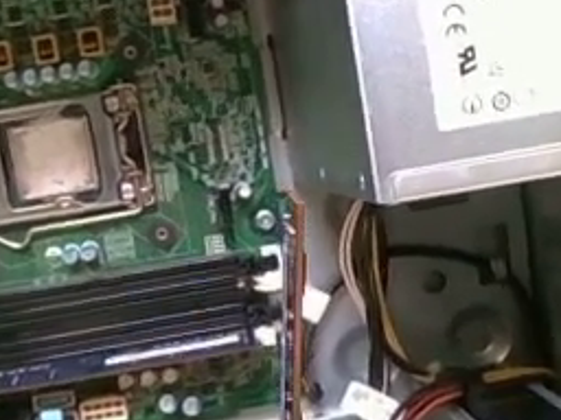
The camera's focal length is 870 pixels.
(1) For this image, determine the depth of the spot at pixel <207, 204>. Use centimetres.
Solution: I'd say 36.0 centimetres.
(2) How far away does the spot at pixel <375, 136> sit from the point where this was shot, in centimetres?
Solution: 22.1 centimetres from the camera.
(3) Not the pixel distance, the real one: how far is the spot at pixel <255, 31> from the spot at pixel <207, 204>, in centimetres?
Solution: I get 7.5 centimetres.
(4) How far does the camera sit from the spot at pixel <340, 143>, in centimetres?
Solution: 25.7 centimetres or so.
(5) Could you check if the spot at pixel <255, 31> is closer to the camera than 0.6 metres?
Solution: Yes
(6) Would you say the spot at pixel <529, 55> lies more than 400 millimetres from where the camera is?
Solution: No
